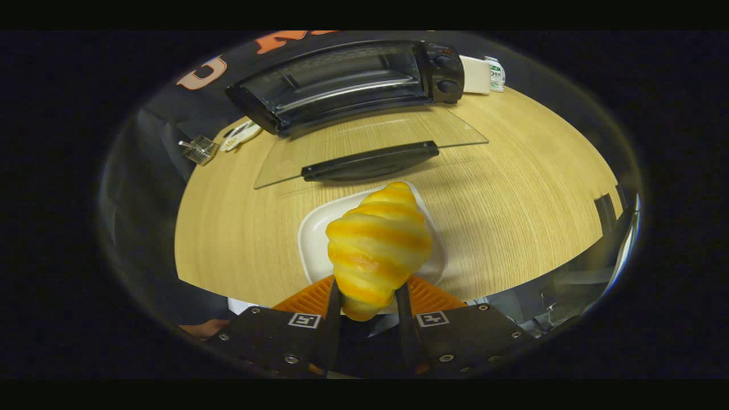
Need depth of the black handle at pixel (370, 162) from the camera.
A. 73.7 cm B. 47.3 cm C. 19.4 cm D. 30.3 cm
C
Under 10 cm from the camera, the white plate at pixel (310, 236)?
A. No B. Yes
A
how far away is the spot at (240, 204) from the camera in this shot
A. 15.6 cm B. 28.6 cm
B
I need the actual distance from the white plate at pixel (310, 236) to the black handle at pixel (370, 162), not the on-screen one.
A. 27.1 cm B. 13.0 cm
B
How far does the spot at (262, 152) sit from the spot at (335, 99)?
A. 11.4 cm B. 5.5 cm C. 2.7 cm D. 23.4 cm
D
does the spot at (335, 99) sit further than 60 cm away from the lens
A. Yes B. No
B
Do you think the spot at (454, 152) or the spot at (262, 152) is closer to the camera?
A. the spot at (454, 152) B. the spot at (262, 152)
A
